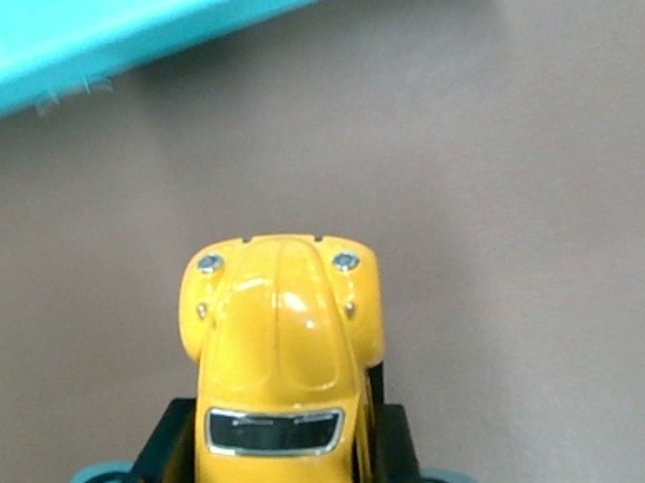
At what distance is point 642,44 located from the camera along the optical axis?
0.298 metres

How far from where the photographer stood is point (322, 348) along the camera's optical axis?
0.140m

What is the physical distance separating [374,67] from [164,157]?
0.115 metres

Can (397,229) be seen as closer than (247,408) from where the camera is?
No

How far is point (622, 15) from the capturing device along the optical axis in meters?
0.296

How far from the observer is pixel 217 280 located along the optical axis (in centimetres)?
15.1

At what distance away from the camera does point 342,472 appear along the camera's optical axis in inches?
5.47

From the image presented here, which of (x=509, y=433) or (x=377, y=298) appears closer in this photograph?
(x=377, y=298)

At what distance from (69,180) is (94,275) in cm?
5.1

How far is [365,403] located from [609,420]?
0.237 meters

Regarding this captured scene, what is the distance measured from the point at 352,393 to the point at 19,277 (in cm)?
26.6

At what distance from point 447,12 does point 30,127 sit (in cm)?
21.7

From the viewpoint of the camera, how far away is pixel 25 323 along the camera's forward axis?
352 mm

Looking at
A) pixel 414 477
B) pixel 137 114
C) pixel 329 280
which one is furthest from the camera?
pixel 137 114

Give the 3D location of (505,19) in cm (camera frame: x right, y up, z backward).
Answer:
(8.7, 10.6, -30.1)

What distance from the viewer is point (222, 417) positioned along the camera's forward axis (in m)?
0.141

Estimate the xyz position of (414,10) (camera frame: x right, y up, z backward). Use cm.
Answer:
(4.4, 11.0, -30.4)

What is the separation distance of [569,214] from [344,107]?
122 mm

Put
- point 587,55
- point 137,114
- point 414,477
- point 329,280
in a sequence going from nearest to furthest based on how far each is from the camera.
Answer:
point 414,477, point 329,280, point 587,55, point 137,114

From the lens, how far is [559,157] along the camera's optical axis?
0.311m

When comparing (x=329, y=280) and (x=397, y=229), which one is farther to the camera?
(x=397, y=229)

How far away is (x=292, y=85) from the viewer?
12.43 inches

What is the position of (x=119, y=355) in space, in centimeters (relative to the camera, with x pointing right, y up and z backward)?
(-10.9, -6.1, -35.0)
